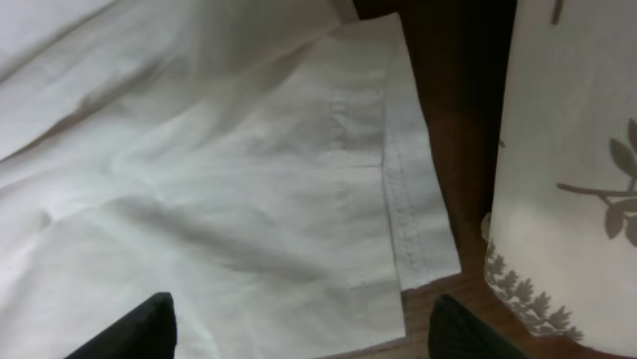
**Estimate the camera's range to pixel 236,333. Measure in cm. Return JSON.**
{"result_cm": 18.2}

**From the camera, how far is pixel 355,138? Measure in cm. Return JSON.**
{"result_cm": 16.1}

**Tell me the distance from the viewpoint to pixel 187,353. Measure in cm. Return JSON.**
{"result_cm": 18.4}

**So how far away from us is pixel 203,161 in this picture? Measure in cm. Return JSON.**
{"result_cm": 16.2}

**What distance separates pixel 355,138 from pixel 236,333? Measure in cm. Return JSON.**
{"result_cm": 9.9}

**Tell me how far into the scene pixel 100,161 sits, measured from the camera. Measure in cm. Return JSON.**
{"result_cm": 16.0}

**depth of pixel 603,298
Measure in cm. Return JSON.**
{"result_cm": 13.6}

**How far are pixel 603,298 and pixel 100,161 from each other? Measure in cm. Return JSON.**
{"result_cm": 18.3}

